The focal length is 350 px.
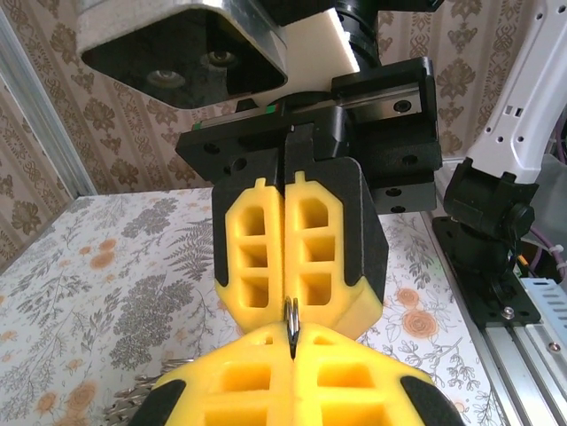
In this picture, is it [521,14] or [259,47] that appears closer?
[259,47]

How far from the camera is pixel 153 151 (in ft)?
2.476

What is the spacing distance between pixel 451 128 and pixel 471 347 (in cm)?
44.9

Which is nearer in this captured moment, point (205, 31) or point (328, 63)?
point (205, 31)

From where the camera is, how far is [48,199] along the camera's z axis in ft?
2.417

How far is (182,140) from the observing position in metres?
0.141

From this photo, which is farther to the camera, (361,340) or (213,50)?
(361,340)

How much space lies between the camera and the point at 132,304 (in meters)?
0.486

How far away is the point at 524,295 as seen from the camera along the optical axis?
41.2 cm

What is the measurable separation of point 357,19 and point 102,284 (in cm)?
52.3

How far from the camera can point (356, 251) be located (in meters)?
0.102

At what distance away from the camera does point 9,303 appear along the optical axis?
51.7 centimetres

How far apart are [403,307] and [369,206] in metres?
0.357

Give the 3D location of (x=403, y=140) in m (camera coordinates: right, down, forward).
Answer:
(0.045, -0.028, 0.131)

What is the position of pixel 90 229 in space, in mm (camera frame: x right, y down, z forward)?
(-374, 30, 654)

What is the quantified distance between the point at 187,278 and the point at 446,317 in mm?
358

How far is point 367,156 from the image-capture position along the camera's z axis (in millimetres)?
137
